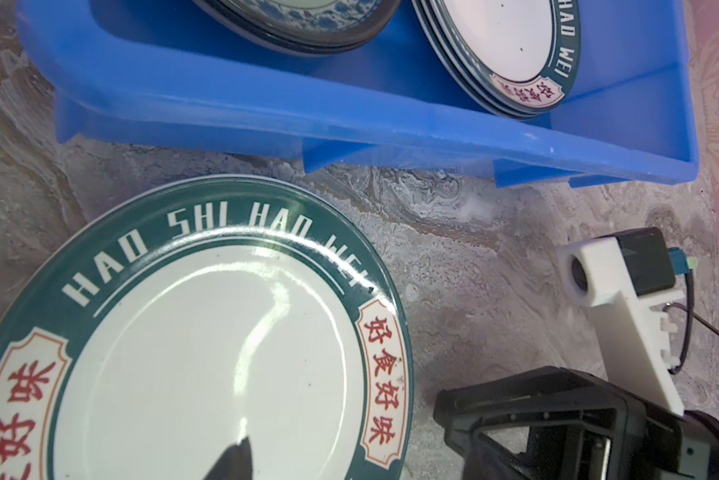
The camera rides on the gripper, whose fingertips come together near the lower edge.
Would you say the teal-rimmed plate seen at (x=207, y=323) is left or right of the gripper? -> That's left.
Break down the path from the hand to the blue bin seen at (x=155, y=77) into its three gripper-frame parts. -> Approximately 0.042 m to the left, 0.070 m up and 0.036 m forward.
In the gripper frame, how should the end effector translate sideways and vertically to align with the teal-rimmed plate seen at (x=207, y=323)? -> In the gripper frame, pointing the fingers straight at the teal-rimmed plate seen at (x=207, y=323) calls for a shift of 0.062 m to the left and 0.035 m down.
